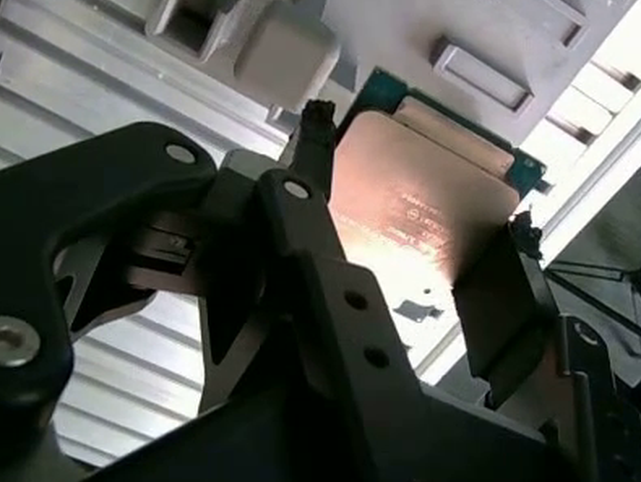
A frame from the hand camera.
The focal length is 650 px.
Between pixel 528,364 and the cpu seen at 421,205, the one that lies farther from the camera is the cpu seen at 421,205.
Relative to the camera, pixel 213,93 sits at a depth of 37.9 centimeters.
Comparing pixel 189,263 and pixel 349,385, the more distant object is pixel 189,263.
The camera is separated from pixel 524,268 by 13.3 centimeters.
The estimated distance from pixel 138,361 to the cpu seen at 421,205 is 40.6 centimeters.
